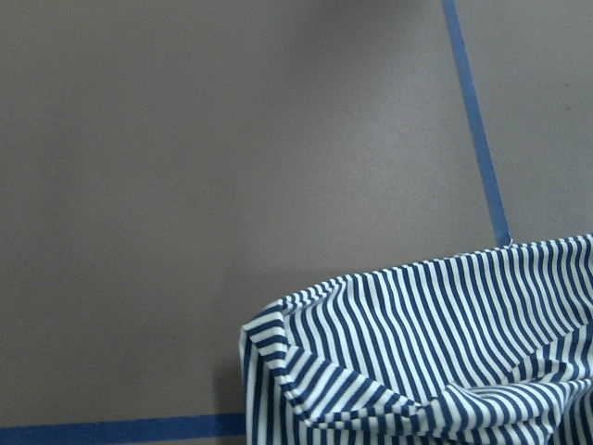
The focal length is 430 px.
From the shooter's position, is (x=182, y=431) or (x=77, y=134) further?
(x=77, y=134)

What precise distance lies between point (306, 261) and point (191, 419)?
9.7 centimetres

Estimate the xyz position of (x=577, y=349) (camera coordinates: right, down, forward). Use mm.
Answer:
(148, 66, 227)

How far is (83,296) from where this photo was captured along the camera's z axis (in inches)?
8.58

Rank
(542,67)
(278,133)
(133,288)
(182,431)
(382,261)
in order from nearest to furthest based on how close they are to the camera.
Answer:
(182,431) < (133,288) < (382,261) < (278,133) < (542,67)

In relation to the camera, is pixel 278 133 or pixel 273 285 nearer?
pixel 273 285

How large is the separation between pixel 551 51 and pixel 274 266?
0.265m

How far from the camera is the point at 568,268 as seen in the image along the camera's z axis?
0.249 meters

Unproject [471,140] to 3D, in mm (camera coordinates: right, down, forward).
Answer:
(113, -55, 280)

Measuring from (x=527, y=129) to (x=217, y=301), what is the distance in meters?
0.232

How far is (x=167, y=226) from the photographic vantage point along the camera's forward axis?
0.235 meters

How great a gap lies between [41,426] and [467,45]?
344 mm

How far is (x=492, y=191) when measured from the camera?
269 millimetres

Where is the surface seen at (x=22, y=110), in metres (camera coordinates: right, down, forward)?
(-0.159, -0.066, 0.248)

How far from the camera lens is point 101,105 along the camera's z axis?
0.256 metres

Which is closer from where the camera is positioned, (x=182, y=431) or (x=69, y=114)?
(x=182, y=431)

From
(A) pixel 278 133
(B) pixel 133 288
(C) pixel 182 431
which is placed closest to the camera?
(C) pixel 182 431

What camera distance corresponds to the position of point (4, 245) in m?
0.222

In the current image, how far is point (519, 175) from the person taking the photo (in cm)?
27.6

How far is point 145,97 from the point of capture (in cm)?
26.1

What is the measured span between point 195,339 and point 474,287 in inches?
5.98

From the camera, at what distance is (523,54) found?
0.313 m

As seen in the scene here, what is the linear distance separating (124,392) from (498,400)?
0.177 metres
